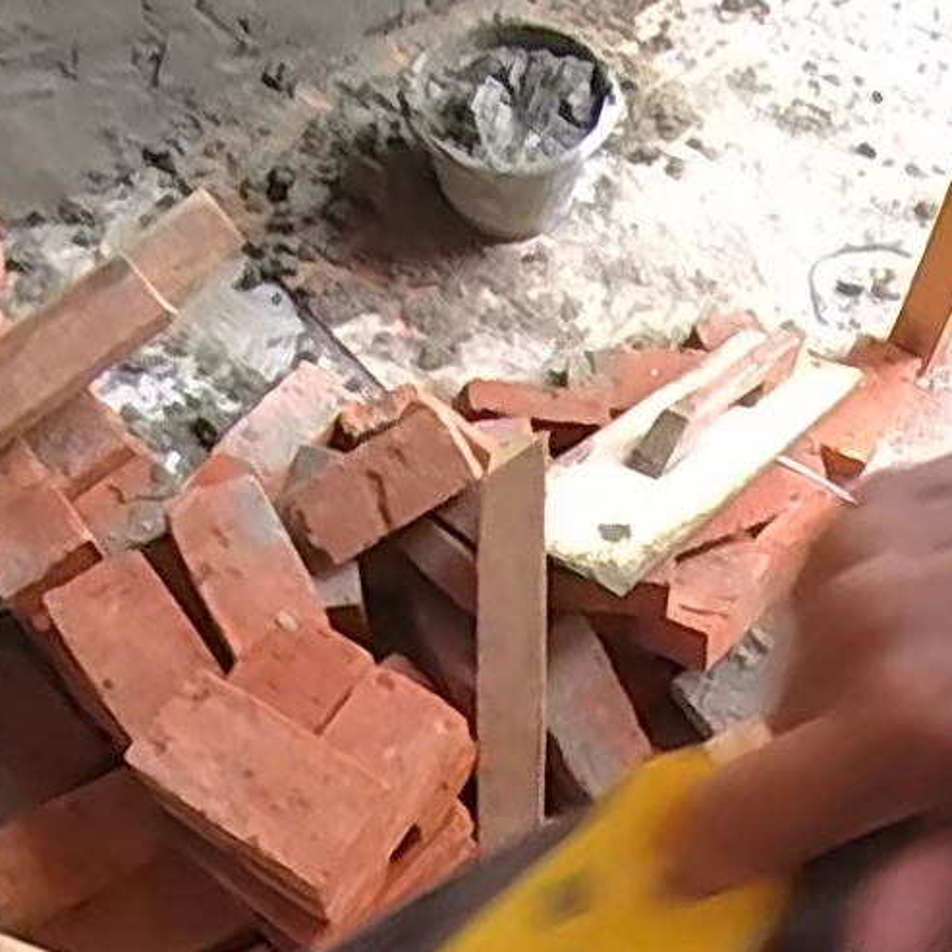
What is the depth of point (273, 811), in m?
0.806
